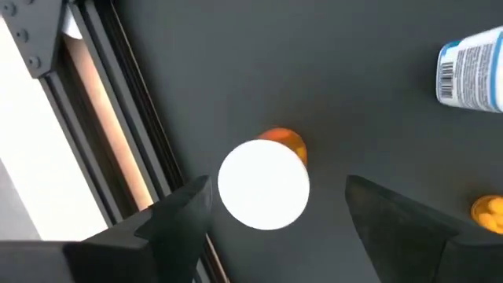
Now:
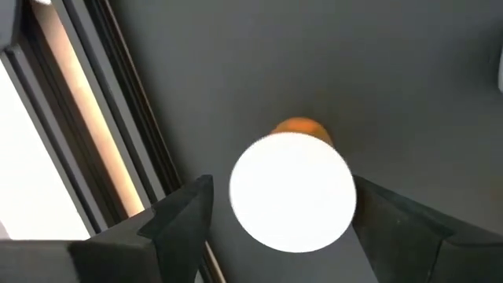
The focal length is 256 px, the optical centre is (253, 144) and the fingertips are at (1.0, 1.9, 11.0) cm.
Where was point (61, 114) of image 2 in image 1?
[87, 128]
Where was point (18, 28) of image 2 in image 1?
[56, 58]
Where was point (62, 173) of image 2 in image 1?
[88, 178]
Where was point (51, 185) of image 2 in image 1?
[77, 189]
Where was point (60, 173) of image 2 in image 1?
[86, 178]
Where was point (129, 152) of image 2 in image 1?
[142, 157]
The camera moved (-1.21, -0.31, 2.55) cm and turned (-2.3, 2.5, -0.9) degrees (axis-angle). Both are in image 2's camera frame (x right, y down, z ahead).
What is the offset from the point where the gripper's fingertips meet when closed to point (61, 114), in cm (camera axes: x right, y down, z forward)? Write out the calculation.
Same point in image 1: (87, 128)
Lens distortion: small
With the camera's turn undone = (87, 128) rotated by (2.3, -2.5, 0.9) degrees = (70, 114)
Shift in x = 70 - 61 = 9 px, too small to triangulate
Depth by eye ≈ 16.2 cm
Right of the camera ≈ -12.3 cm
Down from the camera ≈ -1.9 cm
From the fingertips = (right, down, depth) - fingertips = (-12.3, -1.9, 16.2) - (1.0, 1.9, 11.0) = (-13.3, -3.8, 5.2) cm
Is that point where the fingertips would close? no
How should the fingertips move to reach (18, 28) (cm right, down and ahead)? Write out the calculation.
Same point in image 1: (56, 58)
Lens distortion: small, but the shift is too small to rely on once the turn is undone
Depth by eye ≈ 14.7 cm
Right of the camera ≈ -13.7 cm
Down from the camera ≈ -6.7 cm
From the fingertips = (right, down, depth) - fingertips = (-13.7, -6.7, 14.7) - (1.0, 1.9, 11.0) = (-14.7, -8.6, 3.7) cm
Is that point where the fingertips would close? no
